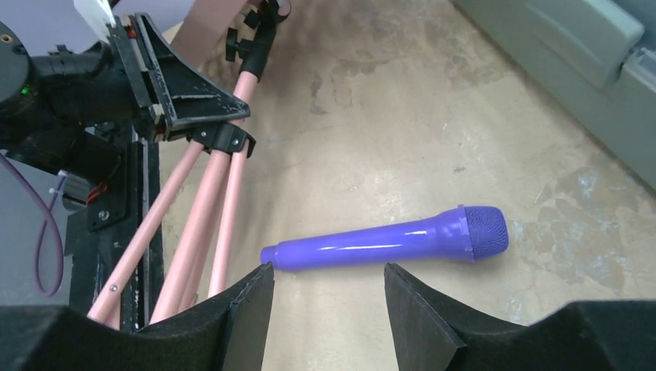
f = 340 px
**What is the depth gap between the gripper fingertips and the purple microphone @ <363, 246>, along the approach direction only, in m?**
0.110

**Where does the purple microphone @ <363, 246> sit laterally compared with the fingertips, in m? Count right as positive.**
+0.031

